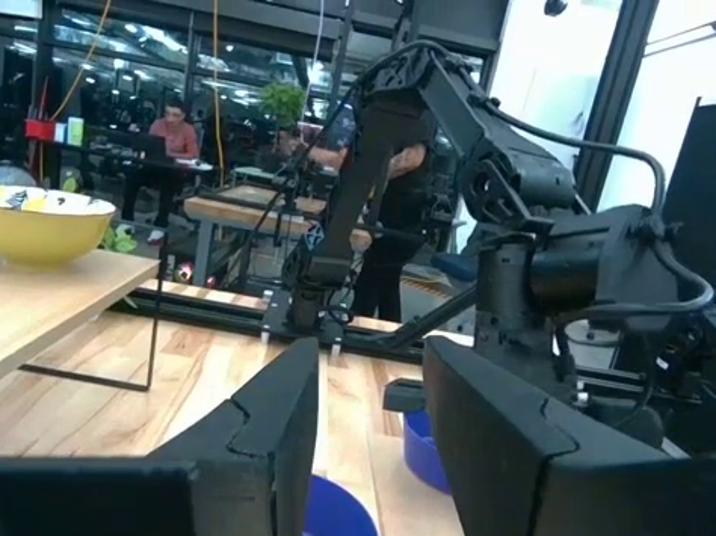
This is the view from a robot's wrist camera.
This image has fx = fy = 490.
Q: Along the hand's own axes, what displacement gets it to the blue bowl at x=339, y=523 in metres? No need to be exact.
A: left 0.00 m, down 0.24 m, forward 0.18 m
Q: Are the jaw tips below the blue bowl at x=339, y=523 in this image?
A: no
